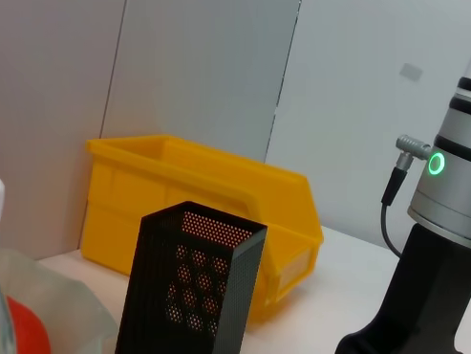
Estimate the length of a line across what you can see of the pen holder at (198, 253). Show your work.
Actual span: about 9.5 cm
Edge pixels: (130, 273), (251, 297)
Apparent span = sqrt((251 - 130)^2 + (297 - 273)^2) = 123 px
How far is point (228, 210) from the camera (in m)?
0.516
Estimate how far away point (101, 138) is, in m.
0.602
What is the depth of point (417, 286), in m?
0.342
